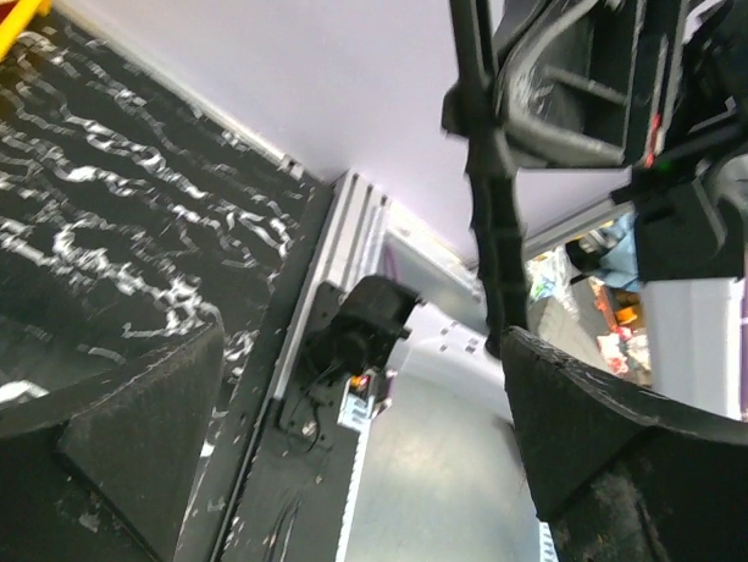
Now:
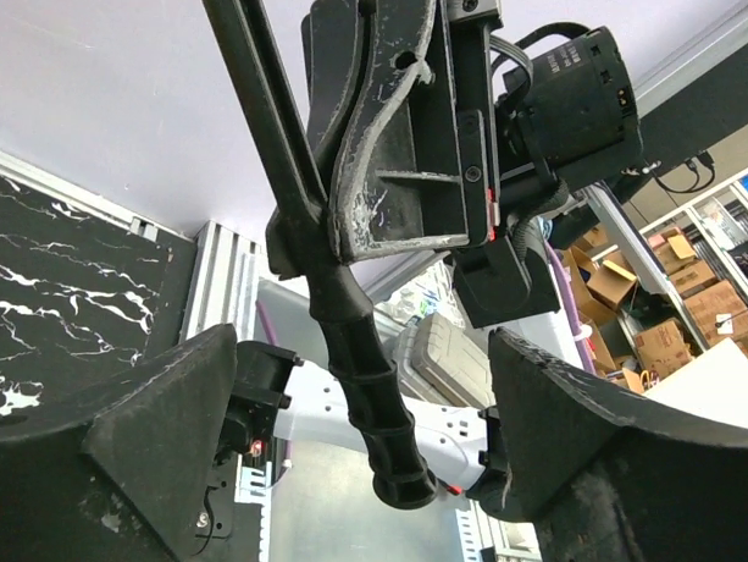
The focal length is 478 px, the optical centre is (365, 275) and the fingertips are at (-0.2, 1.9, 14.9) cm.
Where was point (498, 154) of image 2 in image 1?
[680, 87]
